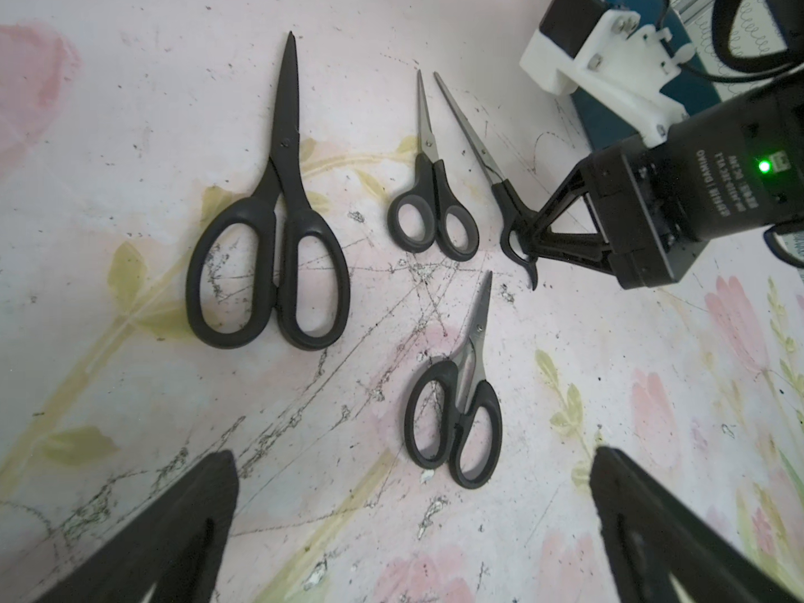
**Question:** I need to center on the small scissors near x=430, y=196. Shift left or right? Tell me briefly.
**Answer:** Right for the small scissors near x=430, y=196.

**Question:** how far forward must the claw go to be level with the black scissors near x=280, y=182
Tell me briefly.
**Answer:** Close to 0.125 m.

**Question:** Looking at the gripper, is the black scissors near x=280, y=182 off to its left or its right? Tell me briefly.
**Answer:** Left, I think.

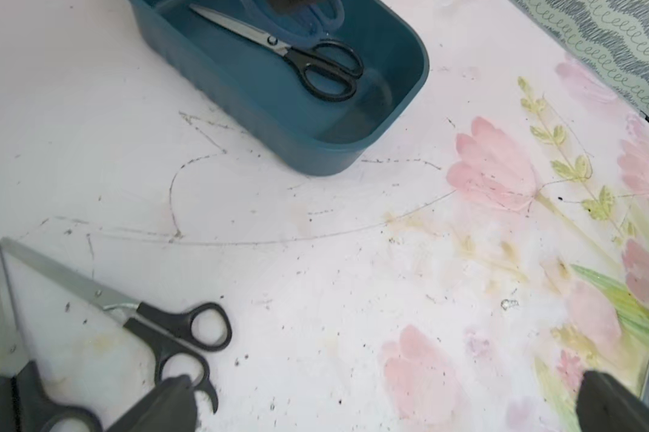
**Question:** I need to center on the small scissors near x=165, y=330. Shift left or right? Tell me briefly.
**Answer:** Left for the small scissors near x=165, y=330.

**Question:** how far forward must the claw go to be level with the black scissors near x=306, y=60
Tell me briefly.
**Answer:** Close to 0.326 m.

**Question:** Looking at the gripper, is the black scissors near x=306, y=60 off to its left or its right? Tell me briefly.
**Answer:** Left, I think.

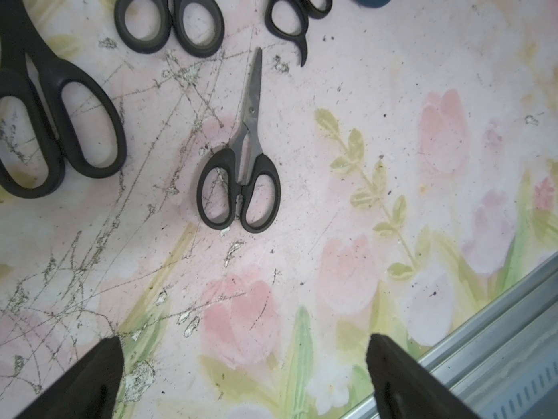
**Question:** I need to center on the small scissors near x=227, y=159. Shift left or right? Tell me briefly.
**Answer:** Left for the small scissors near x=227, y=159.

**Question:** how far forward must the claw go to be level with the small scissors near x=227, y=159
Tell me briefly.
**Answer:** Close to 0.110 m.

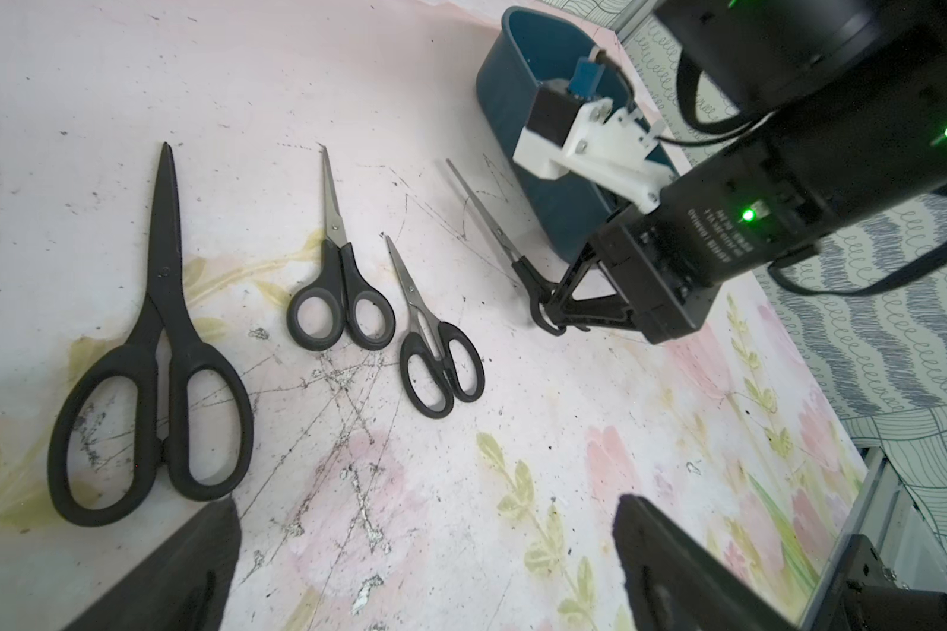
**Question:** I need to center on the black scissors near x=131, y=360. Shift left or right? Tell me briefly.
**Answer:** Left for the black scissors near x=131, y=360.

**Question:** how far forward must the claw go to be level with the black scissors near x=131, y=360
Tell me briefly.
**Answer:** Close to 0.079 m.

